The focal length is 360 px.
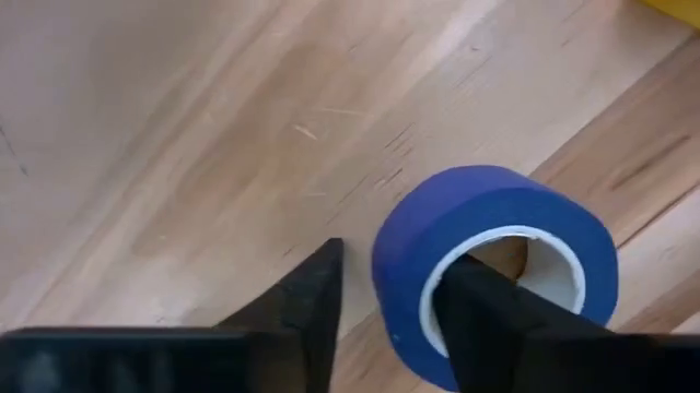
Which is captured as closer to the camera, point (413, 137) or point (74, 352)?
point (74, 352)

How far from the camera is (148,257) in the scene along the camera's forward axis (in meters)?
0.104

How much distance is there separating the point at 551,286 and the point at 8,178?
148 millimetres

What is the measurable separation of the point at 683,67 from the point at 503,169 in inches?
2.38

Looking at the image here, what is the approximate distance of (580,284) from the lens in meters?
0.088

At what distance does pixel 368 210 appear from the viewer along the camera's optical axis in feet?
0.348

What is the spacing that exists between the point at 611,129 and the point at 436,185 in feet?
0.191

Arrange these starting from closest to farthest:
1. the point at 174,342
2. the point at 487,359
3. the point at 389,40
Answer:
the point at 174,342 < the point at 487,359 < the point at 389,40

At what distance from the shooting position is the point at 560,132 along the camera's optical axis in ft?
0.342

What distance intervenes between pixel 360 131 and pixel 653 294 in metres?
0.123

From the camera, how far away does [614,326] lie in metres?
0.130

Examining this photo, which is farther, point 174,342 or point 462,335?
point 462,335

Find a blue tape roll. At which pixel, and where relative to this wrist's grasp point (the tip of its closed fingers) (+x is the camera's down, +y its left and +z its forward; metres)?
[492, 219], offset (-0.014, -0.022, -0.029)

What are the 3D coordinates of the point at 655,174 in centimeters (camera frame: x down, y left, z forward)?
(-0.8, -9.7, 11.2)

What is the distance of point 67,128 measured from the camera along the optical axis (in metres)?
0.091

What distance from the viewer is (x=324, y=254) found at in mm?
91

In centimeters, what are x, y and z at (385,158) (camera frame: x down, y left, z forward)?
(-1.2, -0.9, 10.2)

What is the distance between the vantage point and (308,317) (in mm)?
62
